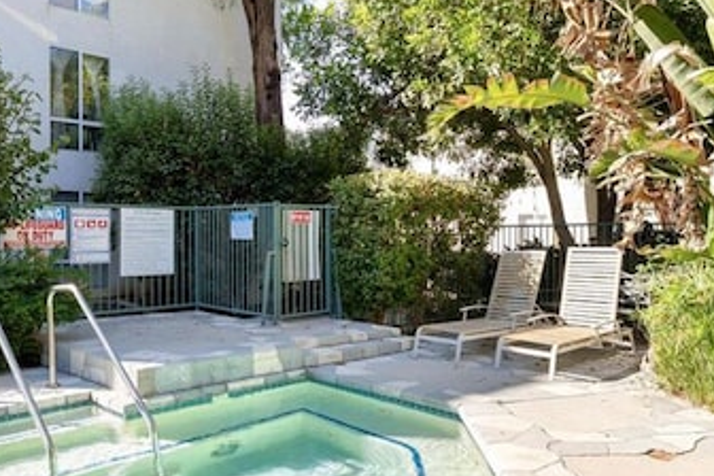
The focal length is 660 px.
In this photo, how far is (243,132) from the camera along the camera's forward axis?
12632mm

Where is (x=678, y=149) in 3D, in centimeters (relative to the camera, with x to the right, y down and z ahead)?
(259, -71, 524)

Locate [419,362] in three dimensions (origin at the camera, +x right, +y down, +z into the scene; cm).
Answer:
(74, 145, 773)

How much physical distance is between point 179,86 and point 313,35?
13.6 feet

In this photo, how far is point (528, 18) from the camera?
8.15m

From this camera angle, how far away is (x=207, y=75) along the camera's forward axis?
14.5m

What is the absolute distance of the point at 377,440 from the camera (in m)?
5.66

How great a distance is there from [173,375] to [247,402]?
0.78 meters

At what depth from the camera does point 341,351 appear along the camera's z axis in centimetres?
786

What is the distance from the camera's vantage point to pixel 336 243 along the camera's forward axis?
31.9 ft

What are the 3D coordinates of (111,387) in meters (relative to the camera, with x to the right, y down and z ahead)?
(-2.40, 1.46, 6.50)

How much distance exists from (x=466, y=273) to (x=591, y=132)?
402 centimetres

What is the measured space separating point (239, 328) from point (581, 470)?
18.7ft

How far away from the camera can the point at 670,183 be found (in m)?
6.33

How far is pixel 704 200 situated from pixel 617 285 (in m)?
2.15

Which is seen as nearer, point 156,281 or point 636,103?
point 636,103

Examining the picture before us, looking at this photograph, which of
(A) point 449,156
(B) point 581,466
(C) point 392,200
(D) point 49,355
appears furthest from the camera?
(A) point 449,156

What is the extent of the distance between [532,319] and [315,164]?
5.58 meters

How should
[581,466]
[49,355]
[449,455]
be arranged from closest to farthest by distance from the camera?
[581,466] < [449,455] < [49,355]

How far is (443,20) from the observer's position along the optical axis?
8.71 meters

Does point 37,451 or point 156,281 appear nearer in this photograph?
point 37,451

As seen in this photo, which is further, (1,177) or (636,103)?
(1,177)

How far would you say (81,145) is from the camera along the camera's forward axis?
1387cm
